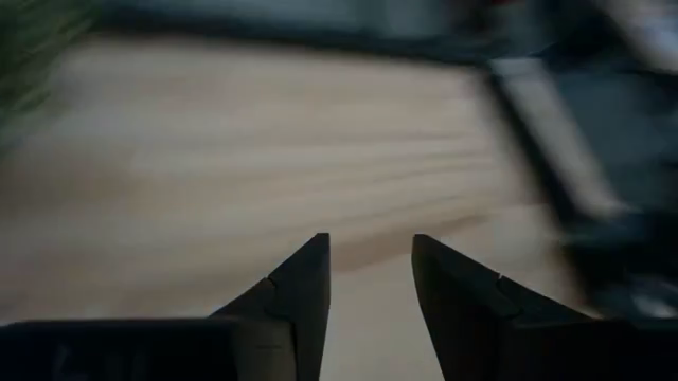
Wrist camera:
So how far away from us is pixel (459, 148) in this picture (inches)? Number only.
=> 18.0
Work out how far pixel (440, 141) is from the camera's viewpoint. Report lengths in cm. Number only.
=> 44.6
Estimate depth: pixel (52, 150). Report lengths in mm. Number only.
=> 259
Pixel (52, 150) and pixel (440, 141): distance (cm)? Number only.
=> 39.8
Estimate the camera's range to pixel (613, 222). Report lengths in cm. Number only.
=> 49.1
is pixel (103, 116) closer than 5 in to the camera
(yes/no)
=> no
